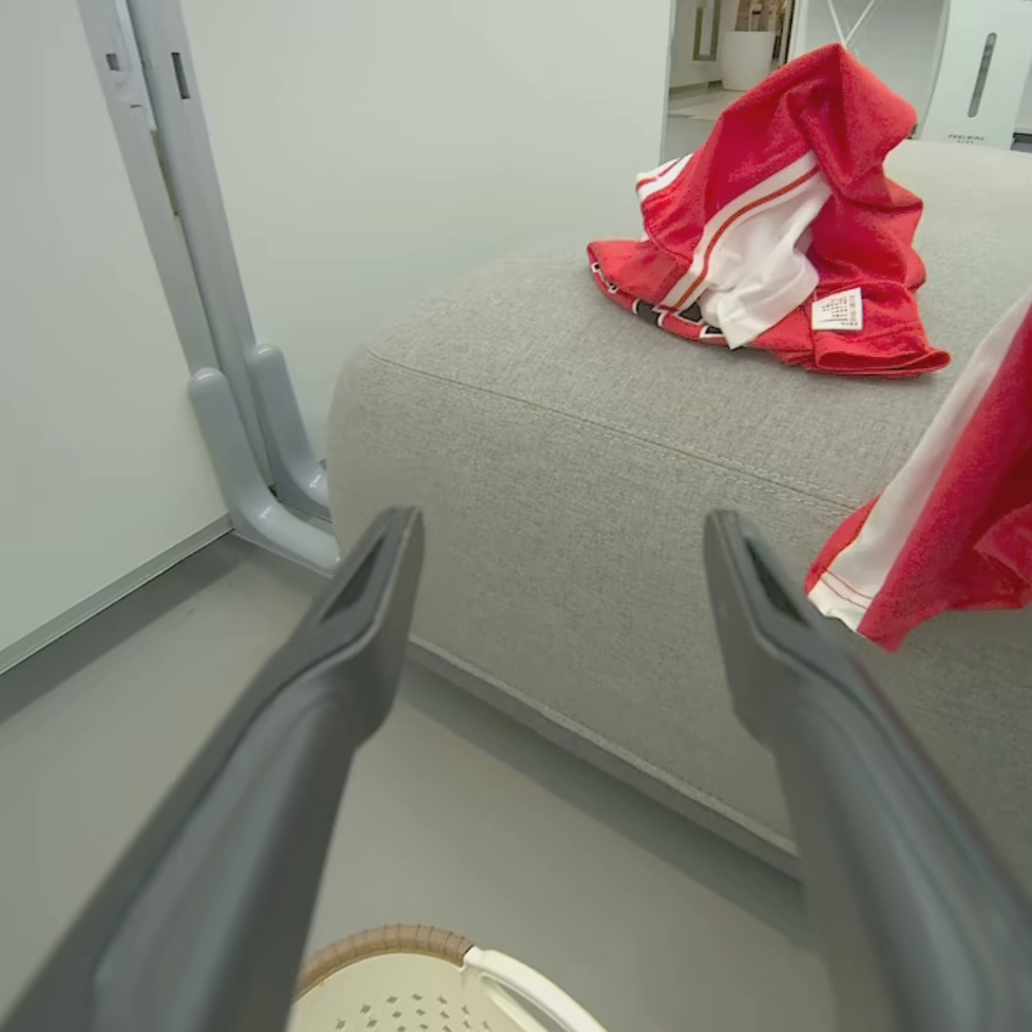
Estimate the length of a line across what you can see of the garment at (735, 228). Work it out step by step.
Actual span ≈ 20.2 cm
Endpoints: (587, 248), (920, 204)
Span in pixels = √((920 - 587)² + (248 - 204)²) = 336 px
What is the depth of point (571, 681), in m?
0.448
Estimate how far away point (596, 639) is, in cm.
41.2
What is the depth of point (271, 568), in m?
0.780
